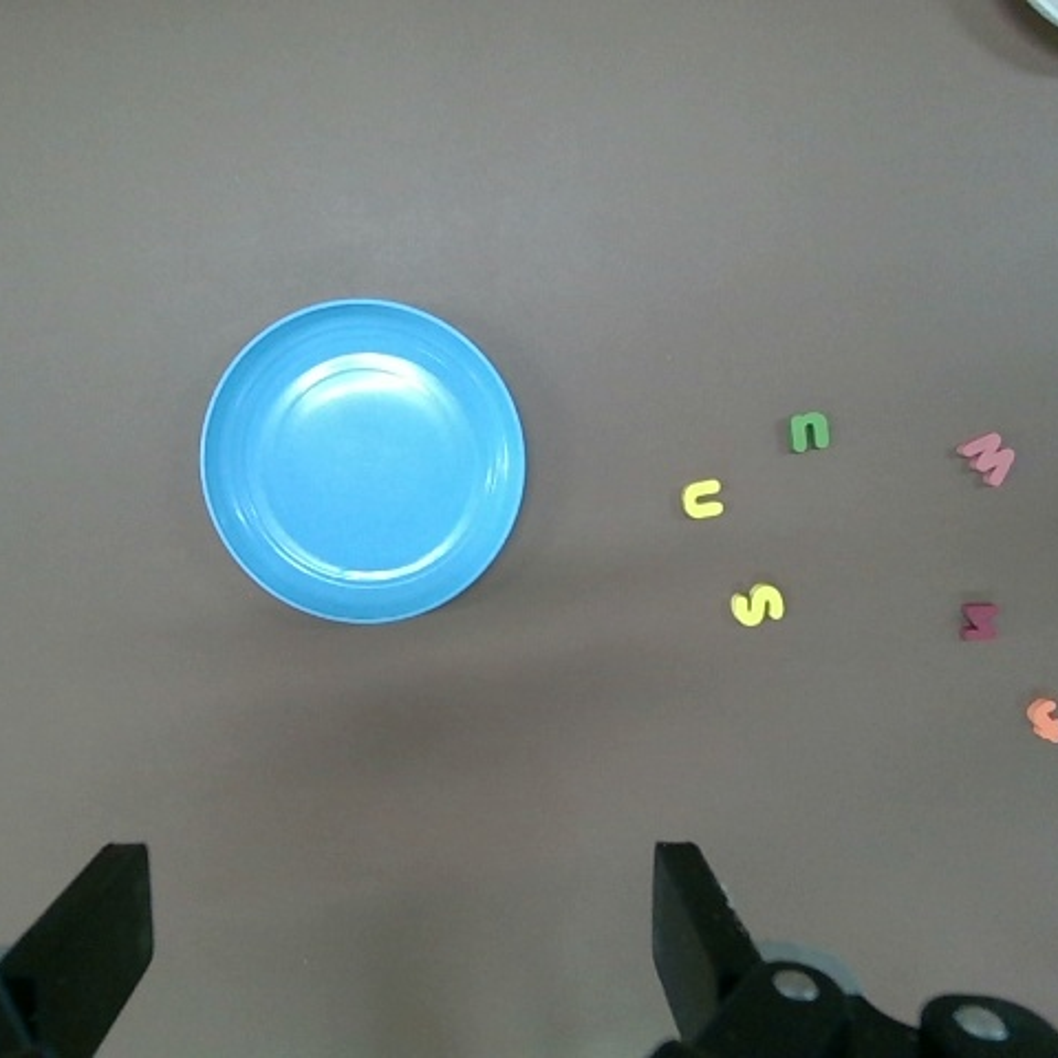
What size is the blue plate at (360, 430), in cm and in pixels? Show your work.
Actual span: about 19.7 cm
Edges: (362, 300), (362, 622)
Span in pixels = 622 - 300 = 322 px
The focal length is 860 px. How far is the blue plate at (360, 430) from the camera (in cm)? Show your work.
Depth = focal length * actual span / span in pixels = 860 * 19.7 / 322 = 52.6 cm
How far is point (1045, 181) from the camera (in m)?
0.526
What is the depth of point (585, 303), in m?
0.532
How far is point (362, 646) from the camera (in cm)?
56.3
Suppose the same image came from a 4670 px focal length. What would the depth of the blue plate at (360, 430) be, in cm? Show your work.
Depth = focal length * actual span / span in pixels = 4670 * 19.7 / 322 = 285.7 cm
